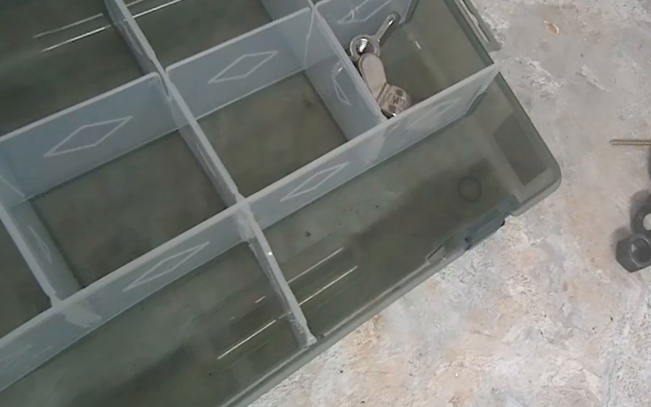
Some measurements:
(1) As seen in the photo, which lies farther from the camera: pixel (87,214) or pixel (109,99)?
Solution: pixel (87,214)
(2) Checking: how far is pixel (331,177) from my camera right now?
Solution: approximately 27.9 cm
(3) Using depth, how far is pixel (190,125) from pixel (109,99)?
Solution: approximately 3.3 cm
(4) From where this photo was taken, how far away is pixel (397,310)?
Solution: approximately 29.2 cm
